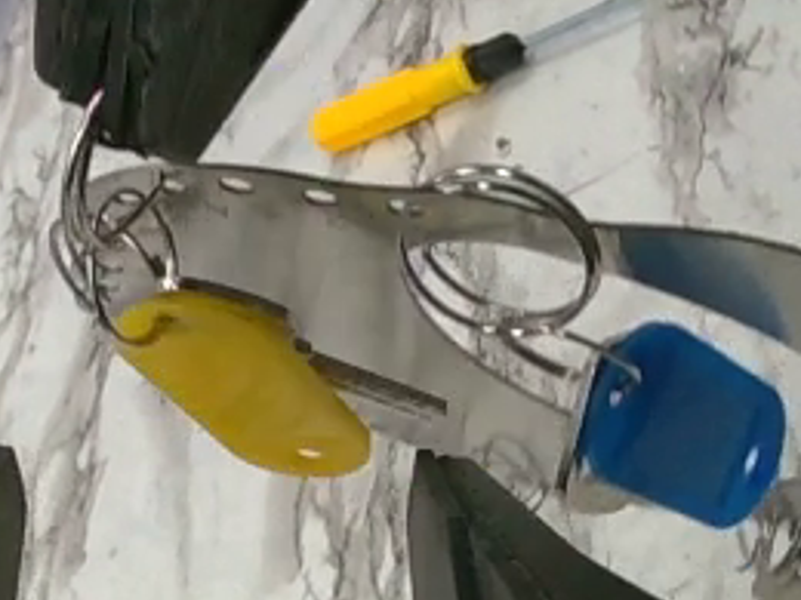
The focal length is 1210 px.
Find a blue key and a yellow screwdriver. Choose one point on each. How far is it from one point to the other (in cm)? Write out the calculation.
Blue key: pixel (685, 426), depth ≈ 15.6 cm
Yellow screwdriver: pixel (405, 93), depth ≈ 46.0 cm
Offset in the image plane ≈ 10.3 cm
Depth offset = 46.0 - 15.6 = 30.4 cm
Straight-line distance = √(offset in the image plane² + depth offset²) = √(10.3² + 30.4²) = 32.1 cm
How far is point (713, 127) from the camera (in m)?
0.372
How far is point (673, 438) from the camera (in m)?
0.155
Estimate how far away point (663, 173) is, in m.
0.380
